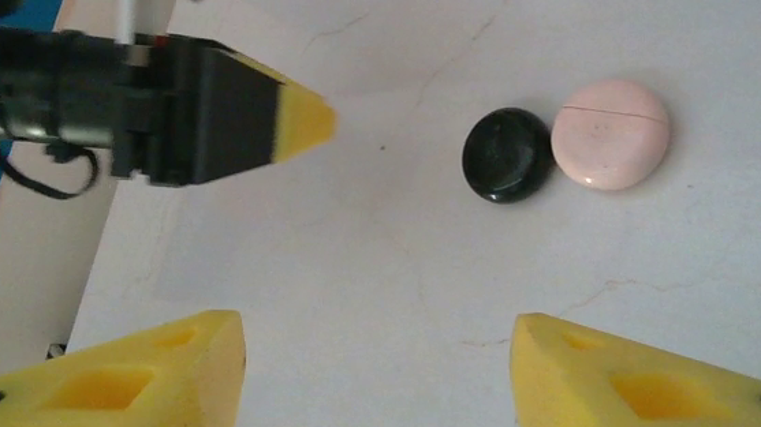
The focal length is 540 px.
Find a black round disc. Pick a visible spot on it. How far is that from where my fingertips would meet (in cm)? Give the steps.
Where the fingertips would meet: pixel (377, 336), depth ≈ 9.4 cm
Black round disc: pixel (507, 161), depth ≈ 26.1 cm
Ahead = object depth − fingertip depth = 26.1 − 9.4 = 16.7 cm
Right of the fingertips ≈ 6.5 cm
Down from the fingertips ≈ -2.5 cm
Total distance = √(ahead² + right² + down²) = √(16.7² + 6.5² + (-2.5)²) = 18.1 cm
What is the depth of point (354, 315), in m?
0.335
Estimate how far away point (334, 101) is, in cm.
41.7
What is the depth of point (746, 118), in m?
0.209
